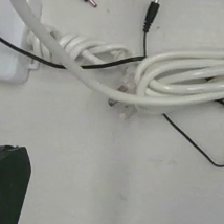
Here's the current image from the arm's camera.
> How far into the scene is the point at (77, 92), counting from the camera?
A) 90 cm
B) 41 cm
B
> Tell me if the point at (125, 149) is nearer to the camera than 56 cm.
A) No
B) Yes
B
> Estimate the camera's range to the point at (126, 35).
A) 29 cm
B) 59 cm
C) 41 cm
C
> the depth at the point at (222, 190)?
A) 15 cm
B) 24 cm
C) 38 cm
C
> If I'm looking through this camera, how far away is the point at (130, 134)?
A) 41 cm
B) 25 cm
A
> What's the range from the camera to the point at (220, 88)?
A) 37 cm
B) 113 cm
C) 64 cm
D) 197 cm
A
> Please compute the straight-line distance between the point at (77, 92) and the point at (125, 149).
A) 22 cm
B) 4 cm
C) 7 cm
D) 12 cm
C
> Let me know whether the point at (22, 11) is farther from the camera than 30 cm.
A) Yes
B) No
A
